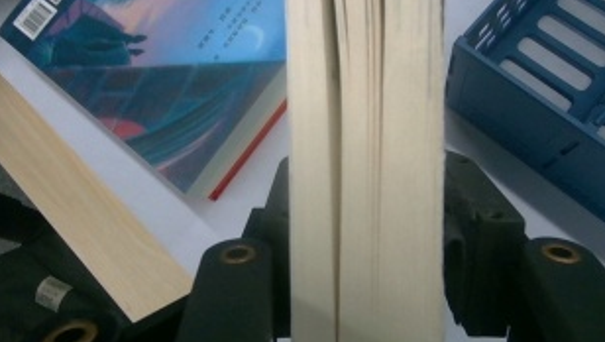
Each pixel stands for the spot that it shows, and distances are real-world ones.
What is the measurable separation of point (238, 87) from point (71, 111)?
180 millimetres

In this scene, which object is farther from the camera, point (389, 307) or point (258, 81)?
point (258, 81)

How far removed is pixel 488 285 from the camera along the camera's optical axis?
0.243 ft

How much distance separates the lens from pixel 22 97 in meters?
0.437

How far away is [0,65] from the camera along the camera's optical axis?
42.4 cm

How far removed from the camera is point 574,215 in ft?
0.913

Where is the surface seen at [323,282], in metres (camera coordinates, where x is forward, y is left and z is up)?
(0.068, -0.003, -0.017)

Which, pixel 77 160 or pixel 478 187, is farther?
pixel 77 160

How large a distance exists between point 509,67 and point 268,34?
0.182 m

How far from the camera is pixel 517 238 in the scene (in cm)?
7.1

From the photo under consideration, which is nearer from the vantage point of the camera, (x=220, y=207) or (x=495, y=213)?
(x=495, y=213)

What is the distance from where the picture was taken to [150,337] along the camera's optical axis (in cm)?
6.5

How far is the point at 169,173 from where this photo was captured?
12.24 inches

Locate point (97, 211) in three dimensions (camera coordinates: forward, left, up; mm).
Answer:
(390, 180, -35)

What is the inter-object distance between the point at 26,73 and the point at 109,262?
0.197 metres

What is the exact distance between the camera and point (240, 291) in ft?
0.207

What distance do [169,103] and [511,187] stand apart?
255 mm
